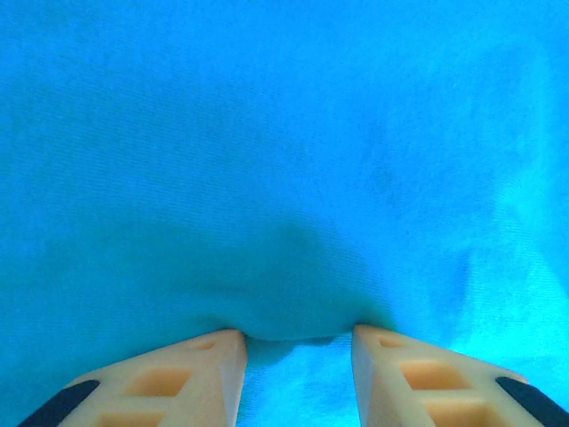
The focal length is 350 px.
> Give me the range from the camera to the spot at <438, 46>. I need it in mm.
around 82 millimetres
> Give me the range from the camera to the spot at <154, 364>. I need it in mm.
around 70 millimetres
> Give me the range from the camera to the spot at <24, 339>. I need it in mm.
around 75 millimetres
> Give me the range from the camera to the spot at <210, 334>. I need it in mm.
around 83 millimetres
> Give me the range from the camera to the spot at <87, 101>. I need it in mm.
around 65 millimetres
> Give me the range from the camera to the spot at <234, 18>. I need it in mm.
around 67 millimetres
